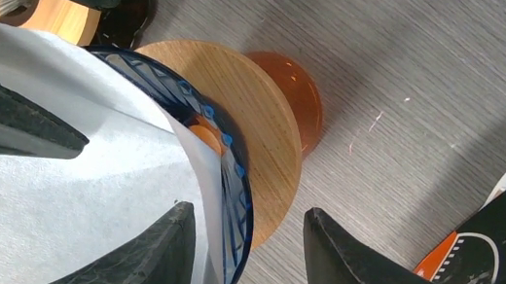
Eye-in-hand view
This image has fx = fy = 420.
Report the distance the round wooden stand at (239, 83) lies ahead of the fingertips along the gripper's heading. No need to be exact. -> about 49 mm
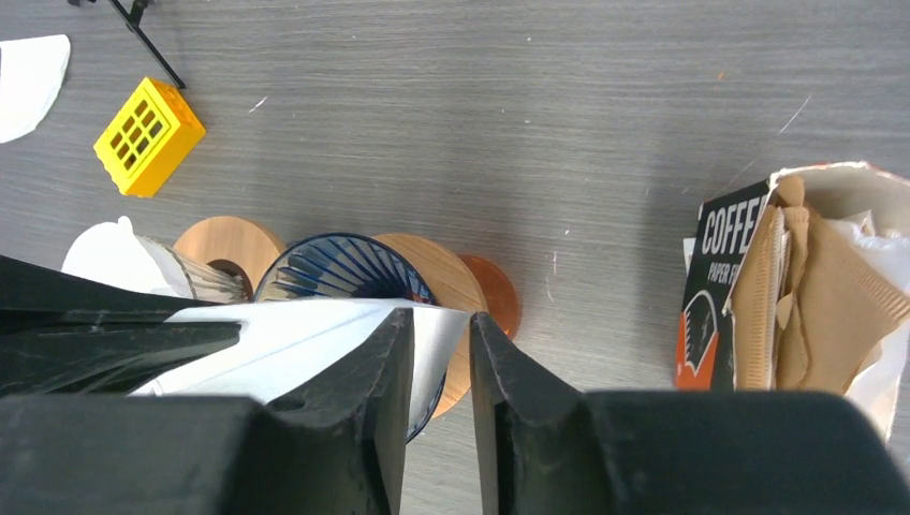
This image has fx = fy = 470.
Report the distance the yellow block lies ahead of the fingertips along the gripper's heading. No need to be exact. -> about 292 mm
